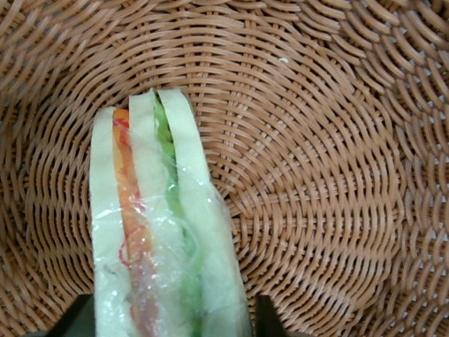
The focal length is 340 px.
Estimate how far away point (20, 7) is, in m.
0.151
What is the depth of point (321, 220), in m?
0.185
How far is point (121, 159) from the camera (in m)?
0.142
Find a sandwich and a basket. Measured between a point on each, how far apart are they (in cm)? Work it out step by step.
Sandwich: pixel (160, 271), depth ≈ 11.7 cm
Basket: pixel (315, 157), depth ≈ 17.8 cm
Gap across the image ≈ 8.7 cm
Depth gap = 17.8 - 11.7 = 6.1 cm
Straight-line distance = sqrt(gap across the image^2 + depth gap^2) = sqrt(8.7^2 + 6.1^2) = 10.6 cm
